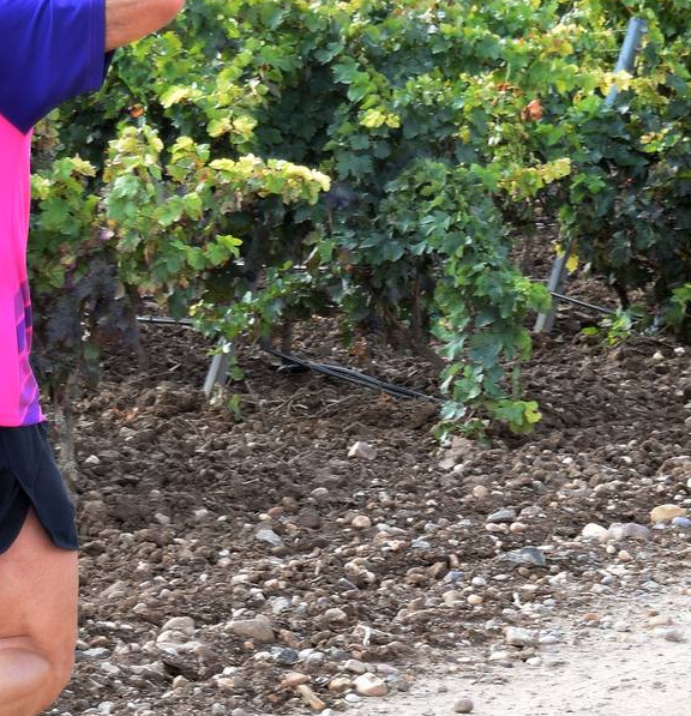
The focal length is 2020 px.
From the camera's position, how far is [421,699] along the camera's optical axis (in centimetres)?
540

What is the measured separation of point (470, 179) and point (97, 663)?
3430 mm

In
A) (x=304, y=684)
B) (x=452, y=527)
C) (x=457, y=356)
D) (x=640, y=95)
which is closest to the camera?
(x=304, y=684)

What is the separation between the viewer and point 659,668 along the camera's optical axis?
5637mm

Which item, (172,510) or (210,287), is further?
(210,287)

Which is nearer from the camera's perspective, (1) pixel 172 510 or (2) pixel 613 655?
(2) pixel 613 655

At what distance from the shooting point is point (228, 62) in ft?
27.4

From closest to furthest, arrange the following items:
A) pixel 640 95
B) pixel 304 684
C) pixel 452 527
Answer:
pixel 304 684 < pixel 452 527 < pixel 640 95

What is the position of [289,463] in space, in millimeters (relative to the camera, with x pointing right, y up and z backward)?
(-207, -392, -7504)

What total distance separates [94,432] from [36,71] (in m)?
4.49

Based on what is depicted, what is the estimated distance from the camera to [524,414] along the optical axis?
7.76m

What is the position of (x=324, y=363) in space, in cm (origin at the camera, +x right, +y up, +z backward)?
(-9, -3, -907)

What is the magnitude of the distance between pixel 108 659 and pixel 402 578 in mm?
1184

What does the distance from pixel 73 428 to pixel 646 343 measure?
3.68 metres

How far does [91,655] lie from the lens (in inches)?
217

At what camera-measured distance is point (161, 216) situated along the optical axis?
259 inches

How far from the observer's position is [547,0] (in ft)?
37.2

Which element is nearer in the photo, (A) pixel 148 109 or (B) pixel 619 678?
(B) pixel 619 678

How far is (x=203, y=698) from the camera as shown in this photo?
17.5 feet

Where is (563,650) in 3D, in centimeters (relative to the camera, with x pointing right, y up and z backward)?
(62, -84, -580)

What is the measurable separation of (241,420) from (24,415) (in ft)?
15.4

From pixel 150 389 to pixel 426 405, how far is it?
1.17 metres

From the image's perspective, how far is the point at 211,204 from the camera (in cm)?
709
